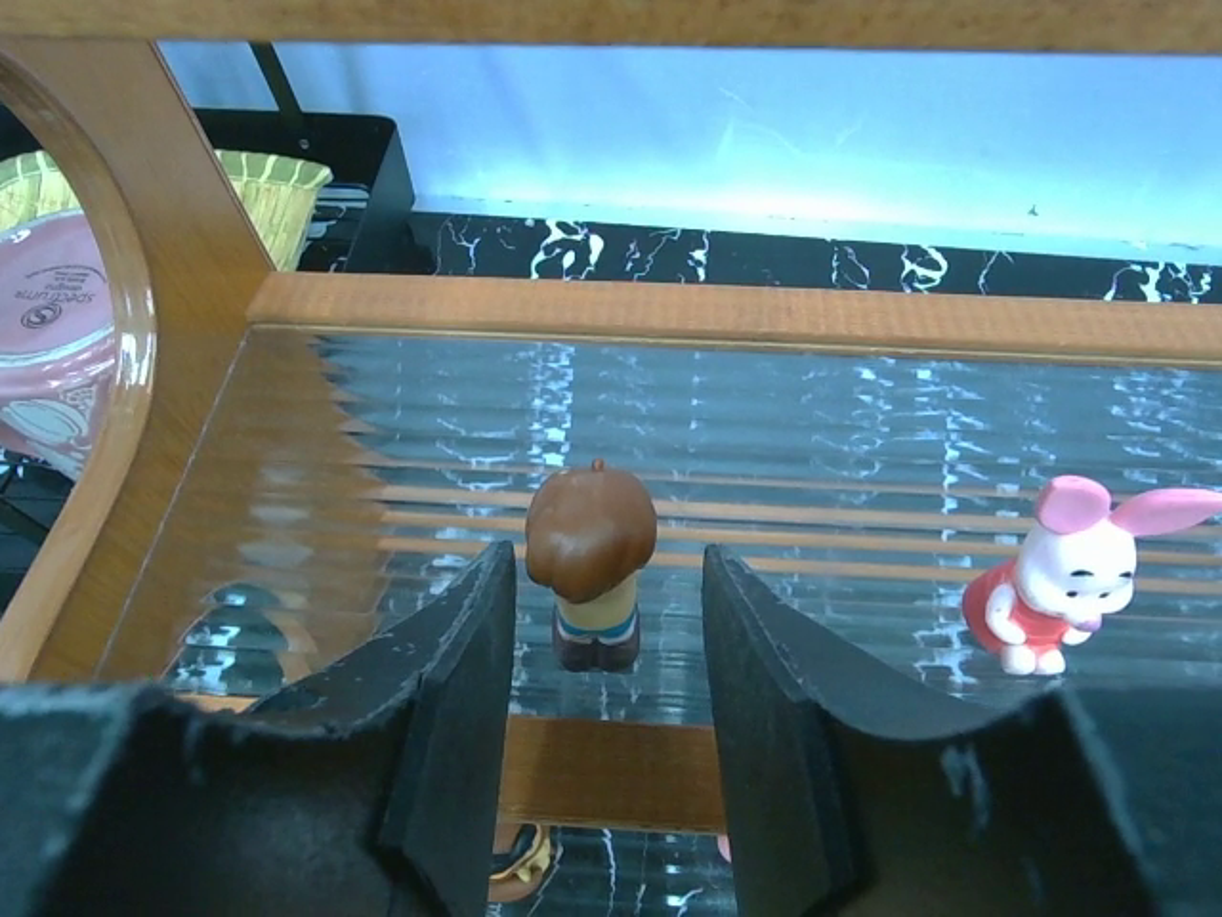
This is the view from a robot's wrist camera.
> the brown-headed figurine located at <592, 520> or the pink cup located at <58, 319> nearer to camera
I'd say the brown-headed figurine.
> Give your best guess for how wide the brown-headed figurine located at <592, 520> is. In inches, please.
Somewhere near 0.8 inches.
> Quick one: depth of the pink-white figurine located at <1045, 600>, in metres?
Approximately 0.139 metres.
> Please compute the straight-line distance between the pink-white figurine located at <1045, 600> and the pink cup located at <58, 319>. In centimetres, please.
Roughly 28.9 centimetres in a straight line.
